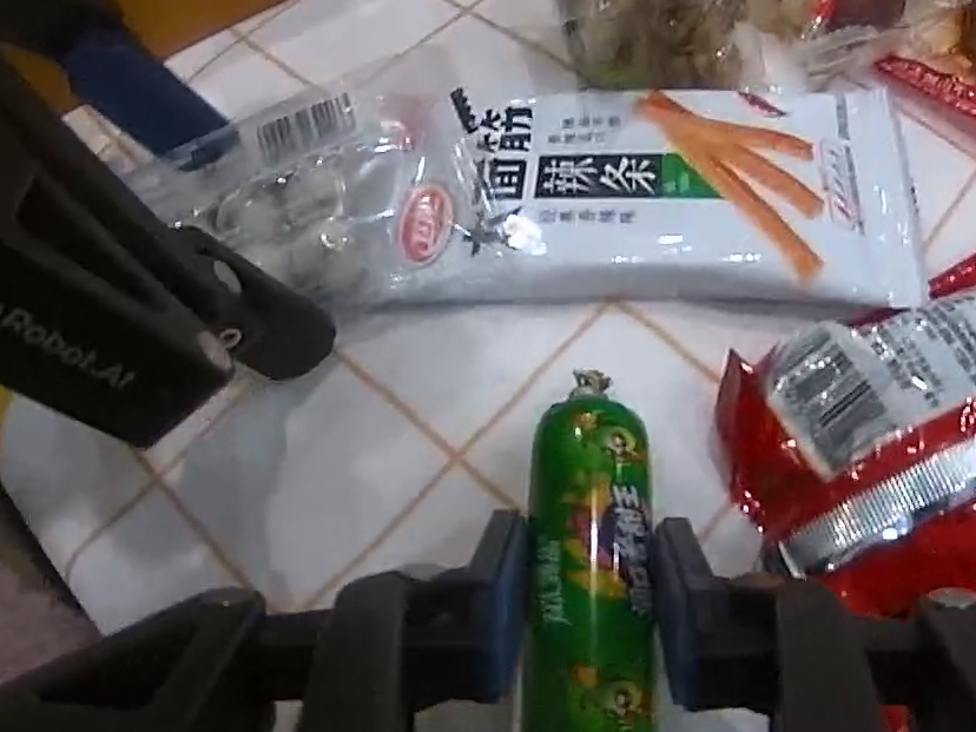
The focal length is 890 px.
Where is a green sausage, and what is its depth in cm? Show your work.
Location: (591, 483)
Edge pixels: (533, 563), (647, 563)
Apparent size = 647 - 533 = 114 px
Actual size ≈ 1.7 cm
Distance from the camera = focal length · actual size / apparent size = 890 · 1.7 / 114 = 13.3 cm
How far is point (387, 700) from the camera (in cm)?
7.0
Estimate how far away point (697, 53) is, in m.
0.213
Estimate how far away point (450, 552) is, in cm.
17.4
